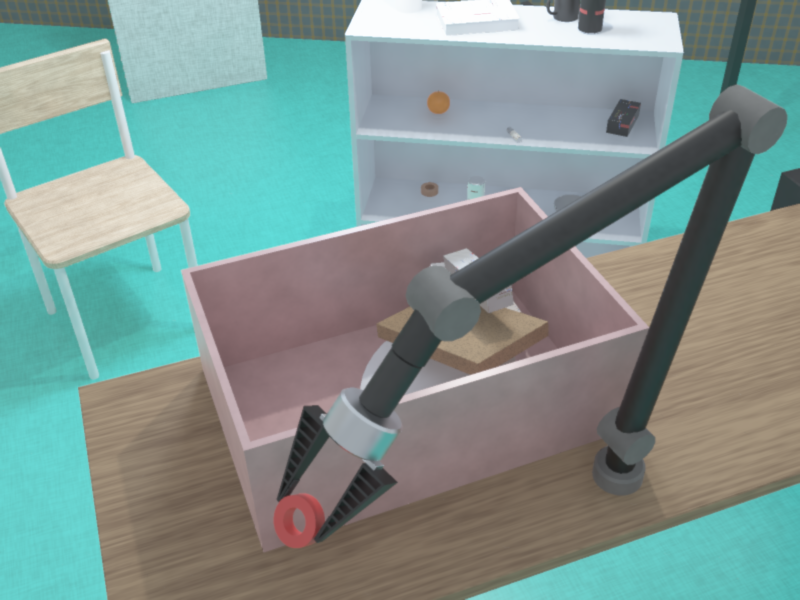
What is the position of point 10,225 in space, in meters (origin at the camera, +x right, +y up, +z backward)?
(-1.472, 0.282, -3.452)

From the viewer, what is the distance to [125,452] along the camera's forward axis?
4.735ft

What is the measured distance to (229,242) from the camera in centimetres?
334.4

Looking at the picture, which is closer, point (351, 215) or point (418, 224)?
point (418, 224)

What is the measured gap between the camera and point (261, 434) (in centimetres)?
146.3

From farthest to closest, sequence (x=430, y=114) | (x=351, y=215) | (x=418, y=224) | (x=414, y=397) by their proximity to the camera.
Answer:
(x=351, y=215)
(x=430, y=114)
(x=418, y=224)
(x=414, y=397)

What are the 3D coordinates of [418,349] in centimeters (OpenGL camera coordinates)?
(2.0, -5.3, -97.7)

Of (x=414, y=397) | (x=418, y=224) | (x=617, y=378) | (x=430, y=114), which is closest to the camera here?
(x=414, y=397)

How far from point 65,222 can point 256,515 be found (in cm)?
169.9

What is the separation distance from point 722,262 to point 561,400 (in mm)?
630

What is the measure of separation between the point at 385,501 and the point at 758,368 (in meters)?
0.696

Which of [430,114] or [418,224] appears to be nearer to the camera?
[418,224]

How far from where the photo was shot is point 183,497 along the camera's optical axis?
1.374 meters

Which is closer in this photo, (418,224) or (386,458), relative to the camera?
(386,458)

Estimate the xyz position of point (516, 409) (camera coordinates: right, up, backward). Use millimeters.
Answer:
(168, -158, -1317)

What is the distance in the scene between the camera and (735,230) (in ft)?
6.117

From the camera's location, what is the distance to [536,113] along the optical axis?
275.8cm

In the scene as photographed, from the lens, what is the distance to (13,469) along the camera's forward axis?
8.363ft

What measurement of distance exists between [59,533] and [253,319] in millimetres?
1204

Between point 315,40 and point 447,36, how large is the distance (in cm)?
233.8

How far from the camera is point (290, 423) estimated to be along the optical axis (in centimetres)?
148.0

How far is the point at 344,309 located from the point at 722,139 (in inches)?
30.41

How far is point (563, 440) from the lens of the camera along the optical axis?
1.410m
